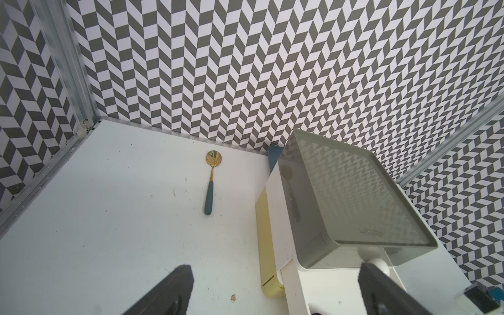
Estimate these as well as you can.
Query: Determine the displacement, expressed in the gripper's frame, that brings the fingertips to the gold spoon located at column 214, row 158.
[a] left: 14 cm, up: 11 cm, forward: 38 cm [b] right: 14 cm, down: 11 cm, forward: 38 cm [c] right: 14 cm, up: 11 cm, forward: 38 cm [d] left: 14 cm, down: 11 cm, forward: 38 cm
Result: d
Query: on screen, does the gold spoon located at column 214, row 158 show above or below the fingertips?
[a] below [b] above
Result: b
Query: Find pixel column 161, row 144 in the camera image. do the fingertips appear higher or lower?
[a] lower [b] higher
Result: a
